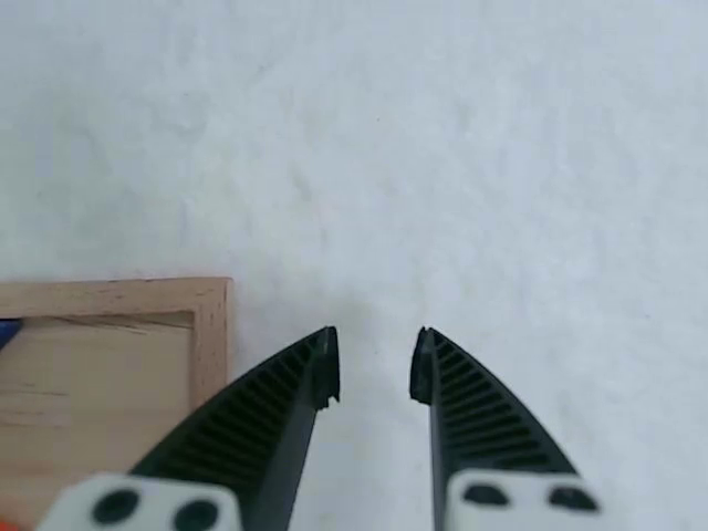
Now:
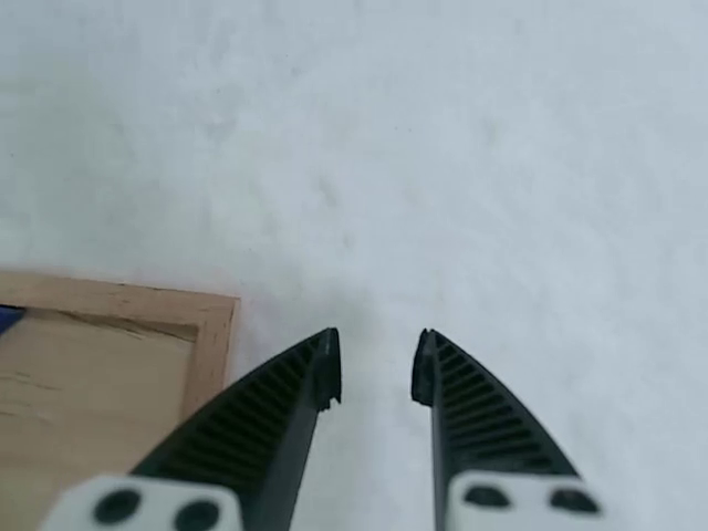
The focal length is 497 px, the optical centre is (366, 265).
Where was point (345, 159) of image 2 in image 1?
[320, 154]
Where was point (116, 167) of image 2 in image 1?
[96, 178]
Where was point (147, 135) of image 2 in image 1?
[123, 144]
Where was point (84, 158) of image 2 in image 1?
[64, 172]
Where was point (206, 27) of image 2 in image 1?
[171, 29]
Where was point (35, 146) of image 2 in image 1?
[17, 163]
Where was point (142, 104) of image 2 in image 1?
[115, 113]
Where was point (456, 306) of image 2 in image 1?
[441, 295]
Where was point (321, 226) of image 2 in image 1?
[300, 223]
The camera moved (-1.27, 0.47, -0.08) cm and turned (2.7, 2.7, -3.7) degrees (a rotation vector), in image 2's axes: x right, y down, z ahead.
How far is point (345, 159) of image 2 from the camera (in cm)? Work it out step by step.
Same point in image 1: (320, 154)
Lens distortion: small
With the camera's turn undone = (320, 154) rotated by (-2.7, -2.7, 3.7) degrees = (303, 174)
Parallax in x = 303 - 345 = -42 px
Pixels from centre = 303 - 366 = -63 px
Depth = (focal length * move right - pixels from centre * move ahead) / parallax = (497 * (-1.27) - (-63) * (-0.08)) / (-42) = (-631.19 - 5.04) / (-42) = -636.23 / (-42) = 15.1 cm
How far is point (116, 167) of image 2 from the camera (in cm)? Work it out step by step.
Same point in image 1: (96, 178)
Lens distortion: small
With the camera's turn undone = (96, 178) rotated by (-2.7, -2.7, 3.7) degrees = (73, 182)
Parallax in x = 73 - 116 = -43 px
Pixels from centre = 73 - 366 = -293 px
Depth = (focal length * move right - pixels from centre * move ahead) / parallax = (497 * (-1.27) - (-293) * (-0.08)) / (-43) = (-631.19 - 23.44) / (-43) = -654.63 / (-43) = 15.2 cm
